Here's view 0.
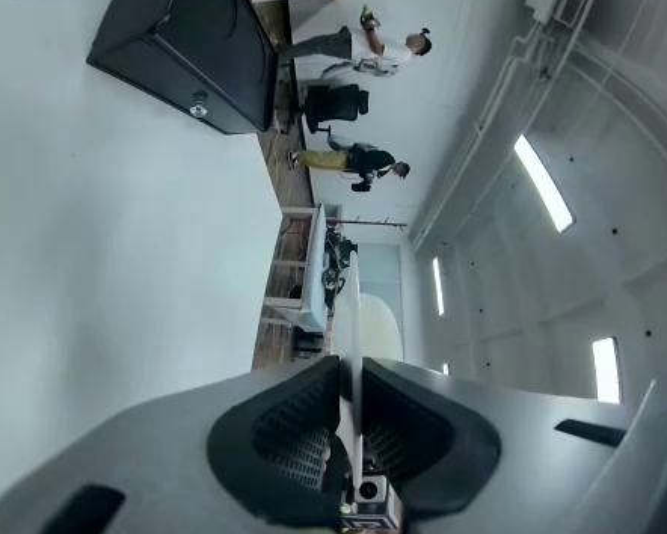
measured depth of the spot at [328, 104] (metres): 2.6
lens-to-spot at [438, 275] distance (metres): 4.3
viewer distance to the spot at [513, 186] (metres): 3.0
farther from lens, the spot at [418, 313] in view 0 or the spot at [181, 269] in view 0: spot at [418, 313] in view 0
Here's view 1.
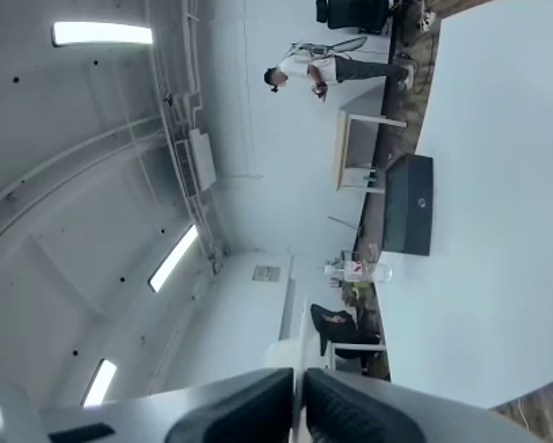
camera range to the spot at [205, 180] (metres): 3.4
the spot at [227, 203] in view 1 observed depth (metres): 4.1
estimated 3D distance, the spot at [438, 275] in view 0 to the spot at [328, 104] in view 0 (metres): 3.6
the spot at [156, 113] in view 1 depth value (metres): 3.0
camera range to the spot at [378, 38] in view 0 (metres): 1.5
